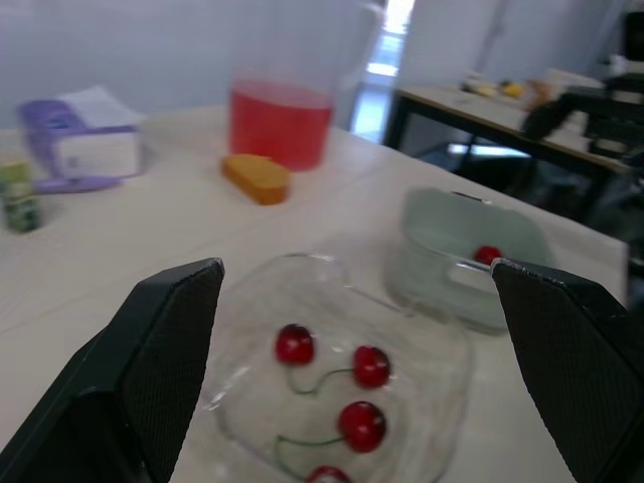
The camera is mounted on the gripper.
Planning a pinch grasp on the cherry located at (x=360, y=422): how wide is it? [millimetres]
It's about 30 mm across.
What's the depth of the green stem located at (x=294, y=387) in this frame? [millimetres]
It's roughly 287 mm from the lens.
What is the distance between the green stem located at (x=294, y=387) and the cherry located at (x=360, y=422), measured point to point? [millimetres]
58 mm or so.
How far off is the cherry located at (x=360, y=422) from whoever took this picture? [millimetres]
251 mm, roughly.
